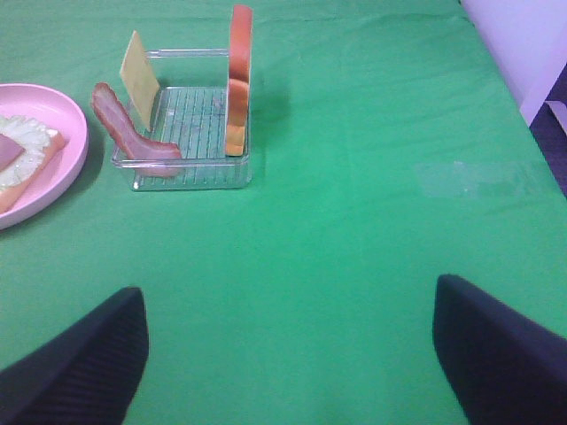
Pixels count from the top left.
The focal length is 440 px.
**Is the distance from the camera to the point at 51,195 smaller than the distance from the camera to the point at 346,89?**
Yes.

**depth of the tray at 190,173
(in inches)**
17.5 in.

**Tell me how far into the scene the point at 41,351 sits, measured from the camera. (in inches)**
3.4 in.

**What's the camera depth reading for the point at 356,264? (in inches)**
15.7 in.

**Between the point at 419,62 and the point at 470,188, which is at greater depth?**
The point at 419,62.

